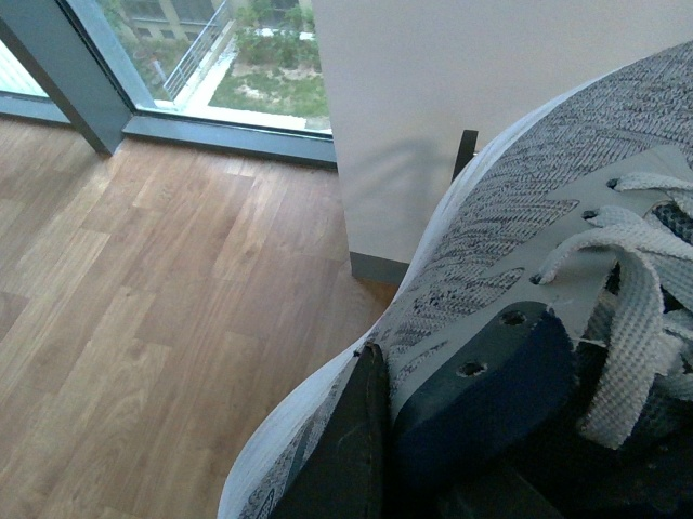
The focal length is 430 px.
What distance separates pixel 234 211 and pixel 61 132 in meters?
0.789

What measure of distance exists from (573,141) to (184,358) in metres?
0.995

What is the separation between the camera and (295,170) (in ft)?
4.179

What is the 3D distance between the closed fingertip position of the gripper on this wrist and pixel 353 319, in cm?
90.1

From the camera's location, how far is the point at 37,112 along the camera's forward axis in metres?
1.502

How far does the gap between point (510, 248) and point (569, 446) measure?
0.148ft

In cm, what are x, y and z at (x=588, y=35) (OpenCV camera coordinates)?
(24.2, -22.9, 42.9)

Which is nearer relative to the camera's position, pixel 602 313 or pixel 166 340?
pixel 602 313

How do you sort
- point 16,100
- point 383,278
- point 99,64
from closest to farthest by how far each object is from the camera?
point 383,278
point 99,64
point 16,100

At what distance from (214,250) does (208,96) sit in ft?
1.622

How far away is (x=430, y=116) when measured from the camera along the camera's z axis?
56.9 centimetres

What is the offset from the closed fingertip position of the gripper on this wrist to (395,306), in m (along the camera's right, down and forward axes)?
(0.005, -0.009, 0.022)

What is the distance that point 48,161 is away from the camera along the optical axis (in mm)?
1408

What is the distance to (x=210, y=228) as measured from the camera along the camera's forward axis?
1188mm

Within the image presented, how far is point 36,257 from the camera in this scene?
3.903ft

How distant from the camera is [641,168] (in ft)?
0.355

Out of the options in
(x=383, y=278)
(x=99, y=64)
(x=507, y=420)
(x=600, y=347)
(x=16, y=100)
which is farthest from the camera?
(x=16, y=100)

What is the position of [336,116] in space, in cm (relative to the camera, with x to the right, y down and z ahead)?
(-1.5, -21.2, 61.8)

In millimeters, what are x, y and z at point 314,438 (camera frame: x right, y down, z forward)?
(-7, 37, 90)

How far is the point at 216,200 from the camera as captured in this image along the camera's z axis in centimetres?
124.1

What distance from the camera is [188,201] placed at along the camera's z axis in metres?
1.248

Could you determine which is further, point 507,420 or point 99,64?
point 99,64

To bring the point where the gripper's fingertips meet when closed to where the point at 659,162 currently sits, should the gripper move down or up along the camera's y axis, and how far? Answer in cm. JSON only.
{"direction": "up", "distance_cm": 4.7}

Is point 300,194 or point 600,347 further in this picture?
point 300,194

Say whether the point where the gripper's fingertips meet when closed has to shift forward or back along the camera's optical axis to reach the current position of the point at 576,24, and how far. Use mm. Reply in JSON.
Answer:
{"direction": "forward", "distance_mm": 322}

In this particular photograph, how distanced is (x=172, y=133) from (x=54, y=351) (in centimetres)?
71.9

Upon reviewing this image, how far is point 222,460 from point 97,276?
2.011 ft
